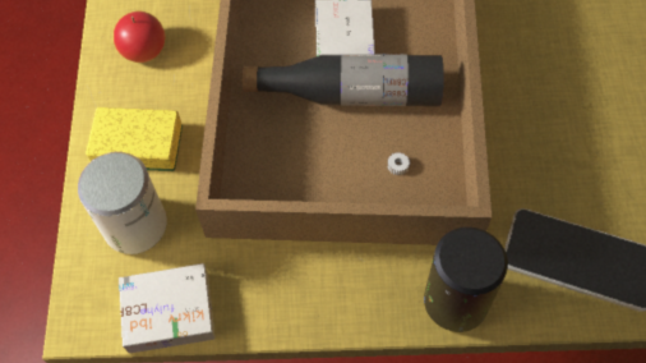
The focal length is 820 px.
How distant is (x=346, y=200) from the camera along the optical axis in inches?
36.46

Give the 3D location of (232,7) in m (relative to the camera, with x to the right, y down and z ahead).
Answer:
(-0.111, -0.215, 0.995)

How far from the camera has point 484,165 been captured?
0.862m

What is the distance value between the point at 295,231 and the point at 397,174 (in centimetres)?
14.1

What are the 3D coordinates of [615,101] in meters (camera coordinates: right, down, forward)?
(0.340, -0.094, 0.981)

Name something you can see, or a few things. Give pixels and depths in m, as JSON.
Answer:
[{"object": "phone", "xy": [582, 260], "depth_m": 0.885}, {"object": "can", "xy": [123, 202], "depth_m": 0.810}, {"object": "bottle", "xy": [355, 79], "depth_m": 0.933}, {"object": "box", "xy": [166, 308], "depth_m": 0.846}]

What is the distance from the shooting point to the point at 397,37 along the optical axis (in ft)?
3.368

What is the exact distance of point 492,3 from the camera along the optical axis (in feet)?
3.450

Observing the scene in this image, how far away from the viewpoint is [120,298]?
851 millimetres

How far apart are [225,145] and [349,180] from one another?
0.153 m

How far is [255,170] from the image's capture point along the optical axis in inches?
37.21

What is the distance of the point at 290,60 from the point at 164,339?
0.381 m

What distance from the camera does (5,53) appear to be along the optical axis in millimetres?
2030

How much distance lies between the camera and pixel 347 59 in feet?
3.092
